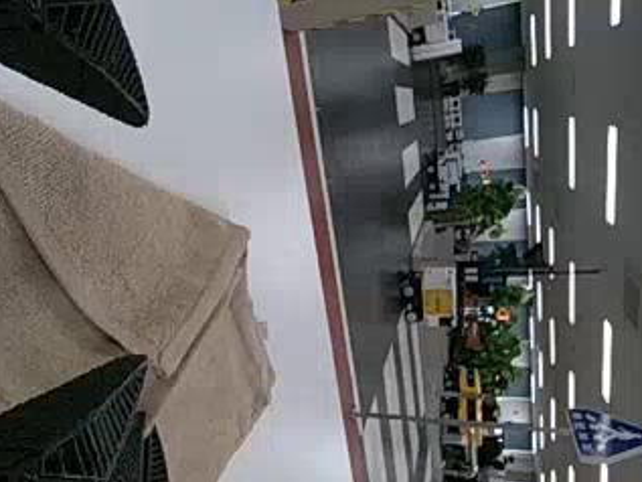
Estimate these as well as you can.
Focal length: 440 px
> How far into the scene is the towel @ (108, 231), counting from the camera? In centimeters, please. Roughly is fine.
The camera is 25 cm from the towel @ (108, 231).
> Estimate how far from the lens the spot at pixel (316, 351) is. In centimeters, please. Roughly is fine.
I'd estimate 57 cm.
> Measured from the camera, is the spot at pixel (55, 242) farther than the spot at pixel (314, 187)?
No
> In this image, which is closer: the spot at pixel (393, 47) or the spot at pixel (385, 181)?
Looks like the spot at pixel (385, 181).
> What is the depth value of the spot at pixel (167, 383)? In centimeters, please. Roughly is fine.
That's 28 cm.
